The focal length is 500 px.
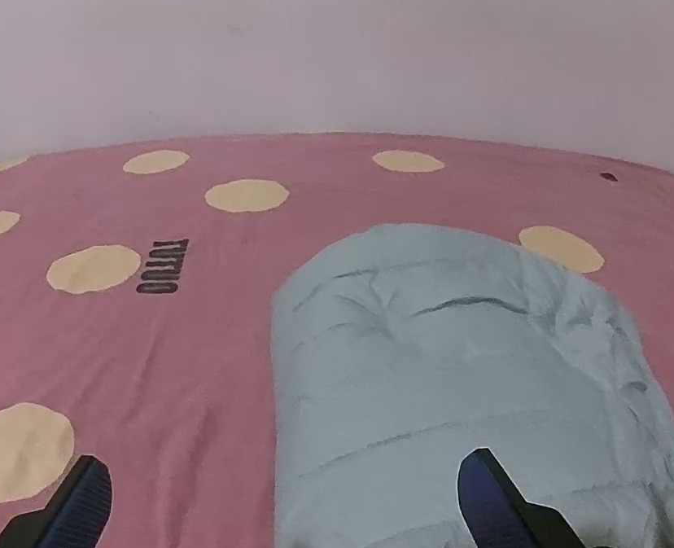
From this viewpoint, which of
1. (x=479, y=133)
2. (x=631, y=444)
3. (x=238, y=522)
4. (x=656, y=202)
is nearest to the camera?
(x=631, y=444)

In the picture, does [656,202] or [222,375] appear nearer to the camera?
[222,375]

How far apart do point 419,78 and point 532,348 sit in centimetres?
61.7

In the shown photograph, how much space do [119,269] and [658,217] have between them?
28.24 inches

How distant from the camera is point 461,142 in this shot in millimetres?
808

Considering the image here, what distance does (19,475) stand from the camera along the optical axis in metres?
0.243

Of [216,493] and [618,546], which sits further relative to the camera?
[216,493]

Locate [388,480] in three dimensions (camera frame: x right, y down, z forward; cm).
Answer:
(2.5, 9.1, 21.0)

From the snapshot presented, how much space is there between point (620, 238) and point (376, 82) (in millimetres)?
451

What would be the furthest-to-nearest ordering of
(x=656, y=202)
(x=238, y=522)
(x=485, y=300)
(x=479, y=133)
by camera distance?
(x=479, y=133), (x=656, y=202), (x=485, y=300), (x=238, y=522)

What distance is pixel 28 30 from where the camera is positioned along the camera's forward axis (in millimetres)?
700

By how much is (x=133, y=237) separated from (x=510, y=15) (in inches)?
26.46

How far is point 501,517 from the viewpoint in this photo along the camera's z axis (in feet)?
0.298

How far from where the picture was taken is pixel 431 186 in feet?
2.100

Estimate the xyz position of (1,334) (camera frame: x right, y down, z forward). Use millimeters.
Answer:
(-291, 46, 364)

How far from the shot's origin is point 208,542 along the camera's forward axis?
23.0 cm

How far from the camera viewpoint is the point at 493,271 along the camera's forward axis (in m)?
0.345

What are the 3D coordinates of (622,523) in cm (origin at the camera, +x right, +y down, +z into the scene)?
(13.1, 10.5, 17.7)

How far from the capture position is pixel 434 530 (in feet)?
0.586

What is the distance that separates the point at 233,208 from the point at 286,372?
0.308m

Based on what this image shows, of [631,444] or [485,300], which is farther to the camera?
[485,300]

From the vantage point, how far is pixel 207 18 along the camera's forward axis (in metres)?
0.723

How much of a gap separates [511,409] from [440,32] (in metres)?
0.686
